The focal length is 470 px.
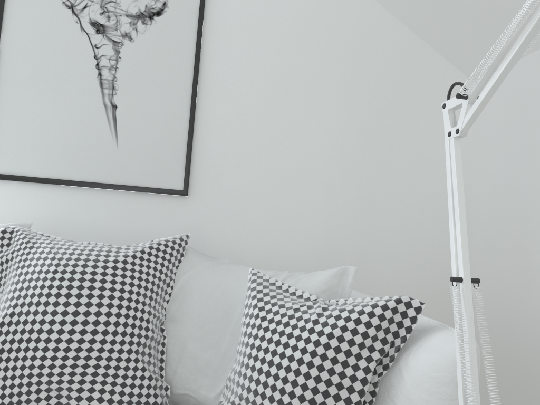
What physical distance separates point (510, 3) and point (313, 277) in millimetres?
1117

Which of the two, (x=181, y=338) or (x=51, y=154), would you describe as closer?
(x=181, y=338)

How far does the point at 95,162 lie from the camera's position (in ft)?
5.55

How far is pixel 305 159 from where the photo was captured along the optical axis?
6.02 feet

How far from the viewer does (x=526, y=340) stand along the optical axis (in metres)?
1.56

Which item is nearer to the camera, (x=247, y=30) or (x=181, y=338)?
(x=181, y=338)

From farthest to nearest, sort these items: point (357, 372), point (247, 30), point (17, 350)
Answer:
point (247, 30)
point (17, 350)
point (357, 372)

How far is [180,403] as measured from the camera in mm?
1225

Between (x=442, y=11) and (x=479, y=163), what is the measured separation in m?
0.61

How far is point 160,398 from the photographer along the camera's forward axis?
3.73 feet

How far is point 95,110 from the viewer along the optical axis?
170 centimetres

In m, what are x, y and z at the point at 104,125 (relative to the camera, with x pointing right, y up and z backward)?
(-0.60, 0.28, -1.70)

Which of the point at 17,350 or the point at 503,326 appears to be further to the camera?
the point at 503,326

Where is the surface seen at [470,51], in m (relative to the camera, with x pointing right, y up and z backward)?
(0.79, 0.59, -1.83)

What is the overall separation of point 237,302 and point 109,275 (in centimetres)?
34

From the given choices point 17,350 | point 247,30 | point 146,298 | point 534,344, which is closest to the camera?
point 17,350

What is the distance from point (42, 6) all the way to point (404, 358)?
1.68m

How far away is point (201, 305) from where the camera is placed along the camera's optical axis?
126 centimetres

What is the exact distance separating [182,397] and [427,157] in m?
1.32

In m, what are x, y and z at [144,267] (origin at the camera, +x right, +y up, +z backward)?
(-0.34, -0.17, -1.25)

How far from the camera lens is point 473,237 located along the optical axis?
1892 mm

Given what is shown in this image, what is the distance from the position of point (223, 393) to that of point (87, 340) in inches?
13.4

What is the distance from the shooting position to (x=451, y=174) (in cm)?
56
